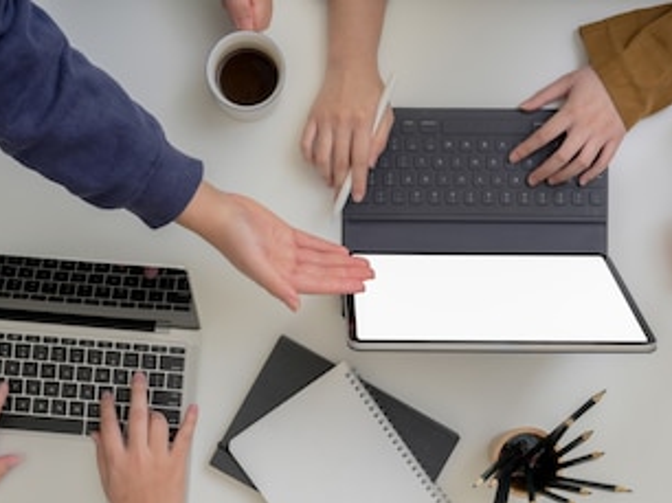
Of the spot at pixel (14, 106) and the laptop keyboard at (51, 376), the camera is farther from the laptop keyboard at (51, 376).
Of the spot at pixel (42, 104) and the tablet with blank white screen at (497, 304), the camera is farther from the tablet with blank white screen at (497, 304).
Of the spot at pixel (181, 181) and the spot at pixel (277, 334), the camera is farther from the spot at pixel (277, 334).
